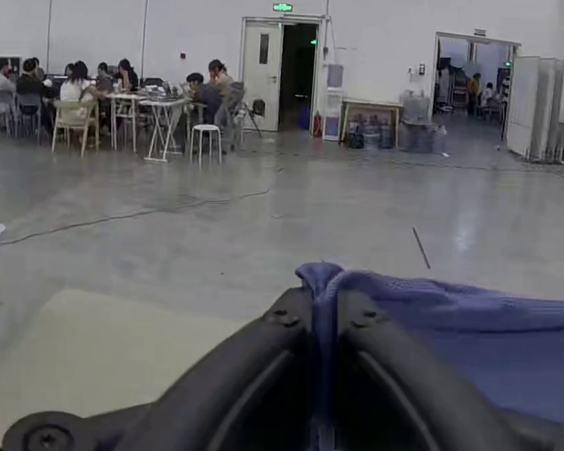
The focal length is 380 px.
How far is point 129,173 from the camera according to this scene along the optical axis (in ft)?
13.420

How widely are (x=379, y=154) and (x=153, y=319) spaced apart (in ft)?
17.223

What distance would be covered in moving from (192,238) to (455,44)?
20.332 feet

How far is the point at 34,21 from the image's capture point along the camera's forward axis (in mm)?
6449

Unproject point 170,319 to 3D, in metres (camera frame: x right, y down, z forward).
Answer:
(-0.335, 0.295, 1.134)

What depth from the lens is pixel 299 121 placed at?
7072 millimetres

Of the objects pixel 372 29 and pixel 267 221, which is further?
pixel 372 29

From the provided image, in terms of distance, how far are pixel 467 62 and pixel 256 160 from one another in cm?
470.0

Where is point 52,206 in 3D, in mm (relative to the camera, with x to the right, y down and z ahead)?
(-2002, -59, 3022)

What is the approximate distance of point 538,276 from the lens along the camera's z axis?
2293 millimetres

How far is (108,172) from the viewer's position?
4053mm

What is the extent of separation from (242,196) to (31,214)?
77.03 inches

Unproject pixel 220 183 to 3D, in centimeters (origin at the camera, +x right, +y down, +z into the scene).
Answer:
(-65.7, -43.0, 406.1)

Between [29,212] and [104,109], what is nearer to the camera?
[29,212]

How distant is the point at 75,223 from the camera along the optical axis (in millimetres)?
2784

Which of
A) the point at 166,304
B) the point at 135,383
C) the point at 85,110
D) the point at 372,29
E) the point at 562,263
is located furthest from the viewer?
the point at 372,29

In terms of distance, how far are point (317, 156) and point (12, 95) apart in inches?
183.81

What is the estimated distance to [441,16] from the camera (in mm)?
5691

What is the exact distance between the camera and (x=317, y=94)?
6363 millimetres

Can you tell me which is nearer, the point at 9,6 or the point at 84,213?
the point at 84,213

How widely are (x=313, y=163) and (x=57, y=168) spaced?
325.8 centimetres

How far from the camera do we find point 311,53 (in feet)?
21.285

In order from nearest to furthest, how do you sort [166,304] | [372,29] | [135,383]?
[135,383]
[166,304]
[372,29]
